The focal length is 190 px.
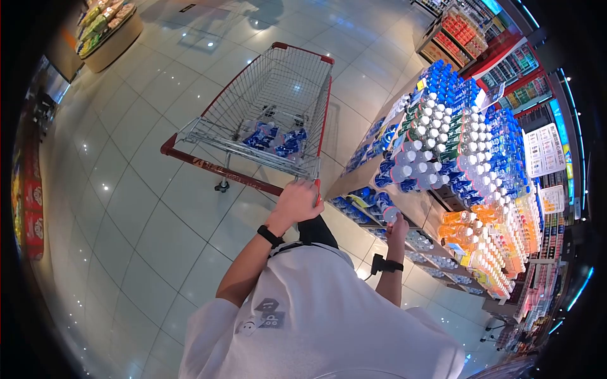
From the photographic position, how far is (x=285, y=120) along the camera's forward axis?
3.784ft

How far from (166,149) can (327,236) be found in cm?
71.6

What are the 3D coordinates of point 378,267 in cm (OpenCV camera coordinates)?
(22.2, 24.8, 54.5)

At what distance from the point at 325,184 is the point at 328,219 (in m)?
0.308

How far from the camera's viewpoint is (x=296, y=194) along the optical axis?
1.643 feet

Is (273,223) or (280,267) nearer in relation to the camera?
(280,267)

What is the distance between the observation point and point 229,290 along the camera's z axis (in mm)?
374

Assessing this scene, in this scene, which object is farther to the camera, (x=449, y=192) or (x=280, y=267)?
(x=449, y=192)

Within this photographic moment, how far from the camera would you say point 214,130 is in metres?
0.795

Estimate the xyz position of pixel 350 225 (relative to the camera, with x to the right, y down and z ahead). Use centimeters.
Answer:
(35.9, 31.6, 157.2)

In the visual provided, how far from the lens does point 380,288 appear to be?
1.614ft

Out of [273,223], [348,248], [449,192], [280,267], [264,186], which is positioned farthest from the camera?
[348,248]

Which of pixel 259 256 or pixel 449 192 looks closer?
pixel 259 256

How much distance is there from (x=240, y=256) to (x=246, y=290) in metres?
0.085

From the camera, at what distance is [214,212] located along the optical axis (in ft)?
4.507

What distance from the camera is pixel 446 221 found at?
2.798 feet

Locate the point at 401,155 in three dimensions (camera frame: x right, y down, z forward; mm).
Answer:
(389, -135, 723)

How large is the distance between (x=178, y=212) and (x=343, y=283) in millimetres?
1462

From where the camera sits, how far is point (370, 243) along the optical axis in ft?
5.135

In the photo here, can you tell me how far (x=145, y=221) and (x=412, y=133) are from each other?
1.970 meters

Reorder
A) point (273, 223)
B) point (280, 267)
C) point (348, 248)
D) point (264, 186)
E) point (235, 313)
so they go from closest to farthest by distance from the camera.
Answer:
point (235, 313)
point (280, 267)
point (273, 223)
point (264, 186)
point (348, 248)

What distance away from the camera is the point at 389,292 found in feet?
1.535

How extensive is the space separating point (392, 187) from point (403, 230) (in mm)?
318
